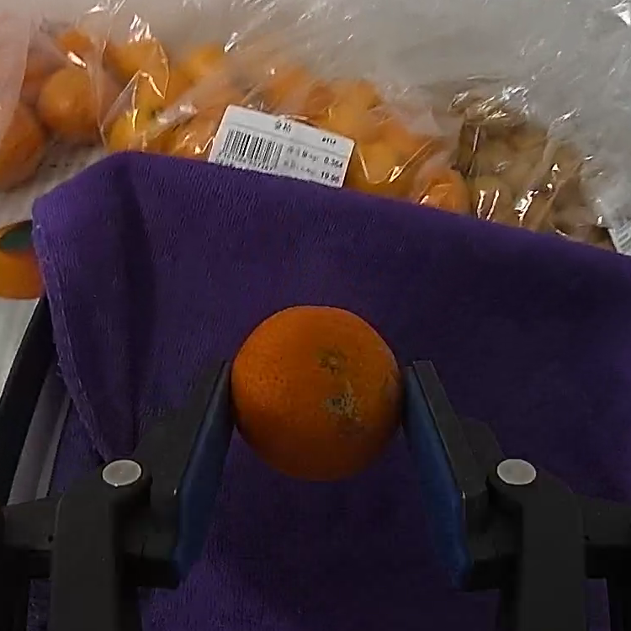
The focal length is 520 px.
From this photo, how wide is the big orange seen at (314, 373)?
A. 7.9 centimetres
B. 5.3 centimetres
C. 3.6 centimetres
C. 3.6 centimetres
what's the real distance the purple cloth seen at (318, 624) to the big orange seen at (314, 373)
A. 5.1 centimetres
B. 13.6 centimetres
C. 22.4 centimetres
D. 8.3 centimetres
D. 8.3 centimetres
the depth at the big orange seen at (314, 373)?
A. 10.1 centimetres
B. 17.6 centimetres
A. 10.1 centimetres
